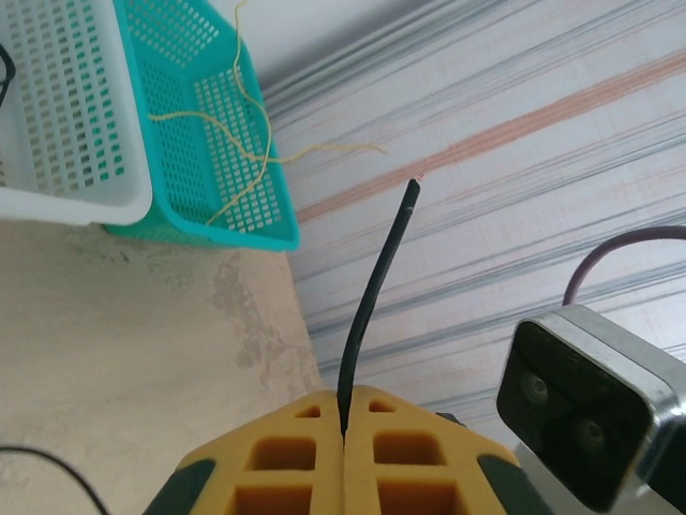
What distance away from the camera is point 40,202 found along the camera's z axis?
0.247m

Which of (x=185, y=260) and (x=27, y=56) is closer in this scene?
(x=27, y=56)

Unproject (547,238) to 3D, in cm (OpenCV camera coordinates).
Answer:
(34.4, -2.7, 68.6)

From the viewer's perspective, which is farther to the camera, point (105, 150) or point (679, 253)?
point (679, 253)

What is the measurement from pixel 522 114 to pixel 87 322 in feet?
2.312

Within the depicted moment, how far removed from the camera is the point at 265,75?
0.877m

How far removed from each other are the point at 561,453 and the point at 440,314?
63.2 centimetres

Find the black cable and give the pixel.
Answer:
[375, 290]

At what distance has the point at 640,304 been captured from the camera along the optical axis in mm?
638

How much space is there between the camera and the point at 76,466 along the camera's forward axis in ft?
1.042

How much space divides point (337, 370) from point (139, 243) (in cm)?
47.0

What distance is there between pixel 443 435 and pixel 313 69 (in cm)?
86.0

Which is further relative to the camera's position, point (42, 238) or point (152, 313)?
point (152, 313)

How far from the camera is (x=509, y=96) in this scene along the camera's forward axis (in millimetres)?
719

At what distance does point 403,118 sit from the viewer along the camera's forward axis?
78.2cm

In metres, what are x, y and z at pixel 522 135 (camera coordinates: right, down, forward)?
(0.314, -0.203, 0.708)

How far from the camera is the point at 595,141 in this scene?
2.196 ft

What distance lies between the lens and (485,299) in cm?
71.4
